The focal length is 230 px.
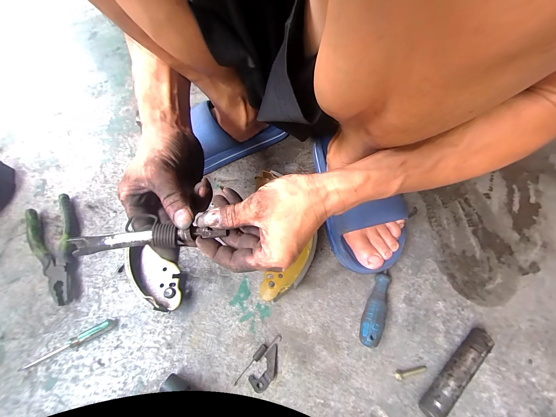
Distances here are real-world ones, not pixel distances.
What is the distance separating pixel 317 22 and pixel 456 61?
123 mm

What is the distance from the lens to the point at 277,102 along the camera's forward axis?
22.2 centimetres

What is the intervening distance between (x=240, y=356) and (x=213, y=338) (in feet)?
0.14

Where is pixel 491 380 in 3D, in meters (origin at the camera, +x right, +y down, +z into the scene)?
(0.267, 0.214, 0.293)

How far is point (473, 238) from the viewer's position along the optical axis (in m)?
0.38

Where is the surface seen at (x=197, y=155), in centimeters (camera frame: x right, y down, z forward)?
(-9.6, -6.3, 28.1)

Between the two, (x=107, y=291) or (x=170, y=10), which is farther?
(x=107, y=291)

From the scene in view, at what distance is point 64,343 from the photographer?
0.31 metres

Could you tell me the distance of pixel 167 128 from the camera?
0.828ft

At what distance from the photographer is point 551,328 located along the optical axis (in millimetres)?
323

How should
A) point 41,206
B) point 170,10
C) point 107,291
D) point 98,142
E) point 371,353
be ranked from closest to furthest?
point 170,10
point 371,353
point 107,291
point 41,206
point 98,142

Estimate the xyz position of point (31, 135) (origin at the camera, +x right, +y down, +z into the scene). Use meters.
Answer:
(-0.564, -0.166, 0.536)

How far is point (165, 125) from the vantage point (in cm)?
25.4

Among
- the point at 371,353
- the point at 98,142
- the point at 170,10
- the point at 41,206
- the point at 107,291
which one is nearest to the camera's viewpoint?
the point at 170,10

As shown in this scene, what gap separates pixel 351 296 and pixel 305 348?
0.10 metres

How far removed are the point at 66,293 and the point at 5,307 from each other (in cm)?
9.7

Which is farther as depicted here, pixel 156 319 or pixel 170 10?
pixel 156 319

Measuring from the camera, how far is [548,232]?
391 millimetres

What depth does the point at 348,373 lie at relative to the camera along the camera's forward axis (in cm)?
29.6

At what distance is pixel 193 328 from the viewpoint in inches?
12.71

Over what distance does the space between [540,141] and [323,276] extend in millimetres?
274

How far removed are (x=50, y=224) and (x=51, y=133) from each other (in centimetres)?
26.7

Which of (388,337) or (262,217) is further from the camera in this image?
(388,337)
